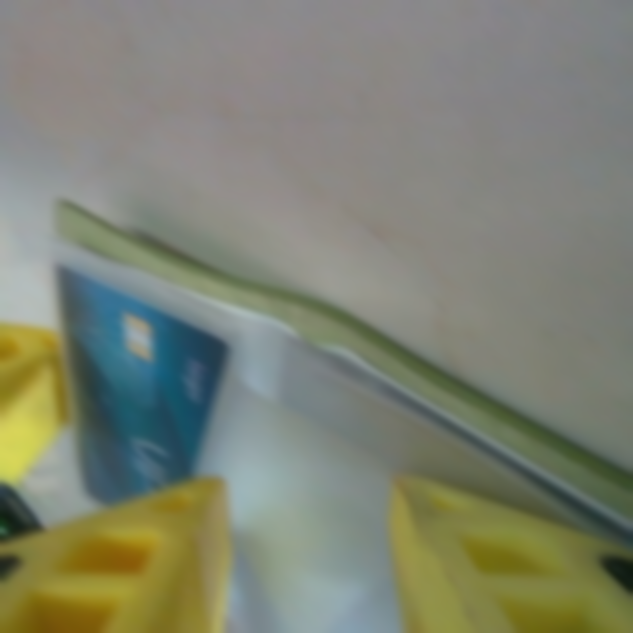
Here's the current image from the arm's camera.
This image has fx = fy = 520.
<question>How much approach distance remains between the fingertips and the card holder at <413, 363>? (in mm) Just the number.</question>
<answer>10</answer>
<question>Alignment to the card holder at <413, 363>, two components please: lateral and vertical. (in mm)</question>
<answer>18 right and 23 up</answer>
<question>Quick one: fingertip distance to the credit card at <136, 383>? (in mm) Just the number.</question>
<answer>59</answer>
